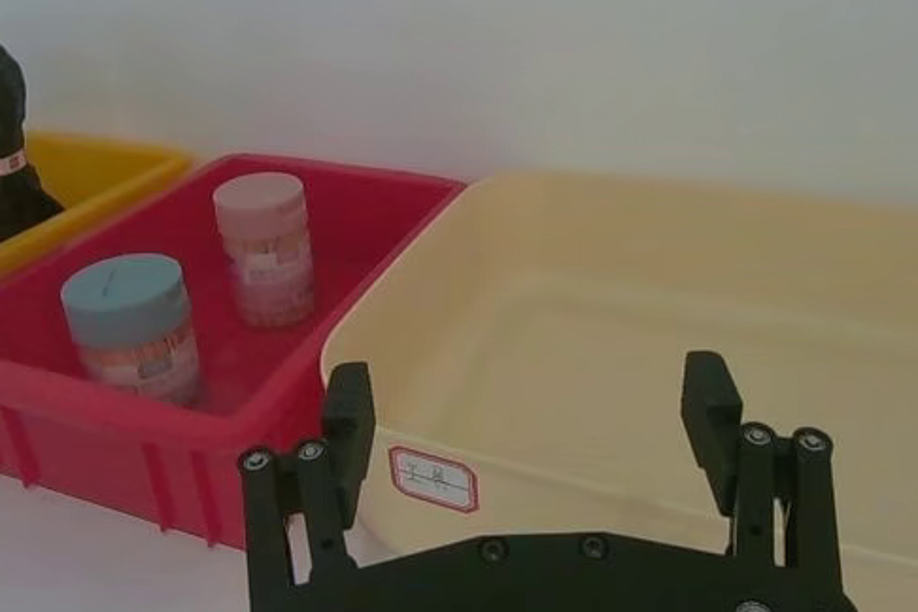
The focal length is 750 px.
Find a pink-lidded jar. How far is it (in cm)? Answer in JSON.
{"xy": [257, 206], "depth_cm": 40.2}
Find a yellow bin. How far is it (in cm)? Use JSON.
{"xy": [93, 174], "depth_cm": 52.9}
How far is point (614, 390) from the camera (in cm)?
38.8
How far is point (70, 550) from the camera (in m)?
0.30
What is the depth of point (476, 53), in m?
0.45
